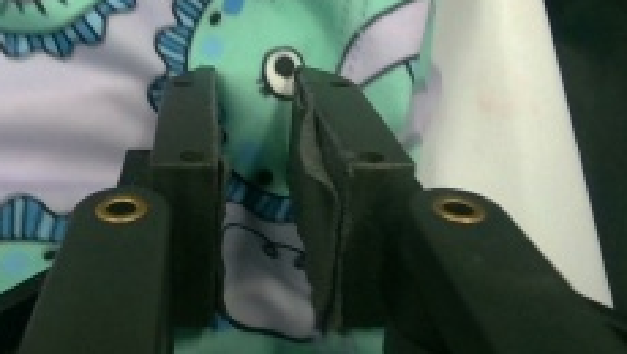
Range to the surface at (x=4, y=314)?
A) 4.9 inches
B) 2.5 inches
B)

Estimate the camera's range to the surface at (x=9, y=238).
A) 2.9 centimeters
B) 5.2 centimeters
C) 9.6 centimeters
C)

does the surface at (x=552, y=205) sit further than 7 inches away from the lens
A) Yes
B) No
B)

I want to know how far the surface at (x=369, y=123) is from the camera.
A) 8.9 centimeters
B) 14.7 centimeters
A)

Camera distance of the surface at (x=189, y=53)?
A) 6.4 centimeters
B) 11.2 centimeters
B)

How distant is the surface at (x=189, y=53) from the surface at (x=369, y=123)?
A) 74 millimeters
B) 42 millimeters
B)

